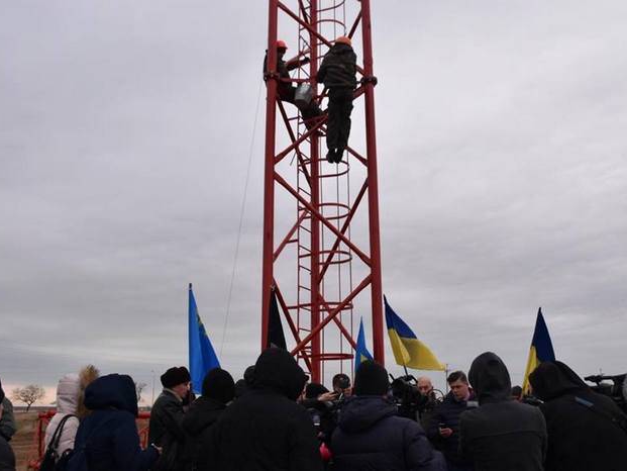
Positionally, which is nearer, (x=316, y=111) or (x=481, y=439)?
(x=481, y=439)

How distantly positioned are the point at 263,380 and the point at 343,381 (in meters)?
3.29

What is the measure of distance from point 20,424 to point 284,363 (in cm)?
5489

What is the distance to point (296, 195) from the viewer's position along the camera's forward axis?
10163mm

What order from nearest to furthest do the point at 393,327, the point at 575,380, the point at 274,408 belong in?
the point at 274,408 < the point at 575,380 < the point at 393,327

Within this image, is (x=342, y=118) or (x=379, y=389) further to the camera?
(x=342, y=118)

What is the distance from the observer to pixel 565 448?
4.54 meters

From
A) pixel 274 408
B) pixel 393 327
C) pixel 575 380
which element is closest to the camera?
pixel 274 408

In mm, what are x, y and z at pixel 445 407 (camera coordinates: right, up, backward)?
(1276, -1659, -6351)

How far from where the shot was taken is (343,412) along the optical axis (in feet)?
14.7

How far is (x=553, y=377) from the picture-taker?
475 cm

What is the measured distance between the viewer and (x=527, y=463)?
4277 mm

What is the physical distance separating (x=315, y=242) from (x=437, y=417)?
501 cm

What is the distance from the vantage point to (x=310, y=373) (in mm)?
10219

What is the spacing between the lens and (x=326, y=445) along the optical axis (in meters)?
4.88

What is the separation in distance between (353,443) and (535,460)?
1192 millimetres

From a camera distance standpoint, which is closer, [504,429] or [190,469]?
[504,429]

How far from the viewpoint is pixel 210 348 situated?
8883 mm

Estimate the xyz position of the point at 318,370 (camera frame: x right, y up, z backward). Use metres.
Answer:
(0.08, -2.08, -10.16)

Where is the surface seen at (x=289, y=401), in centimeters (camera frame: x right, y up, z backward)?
(-15, -102, -405)

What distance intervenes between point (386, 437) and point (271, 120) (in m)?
6.72

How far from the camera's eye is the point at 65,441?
5052 millimetres

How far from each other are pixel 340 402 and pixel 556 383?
63.4 inches
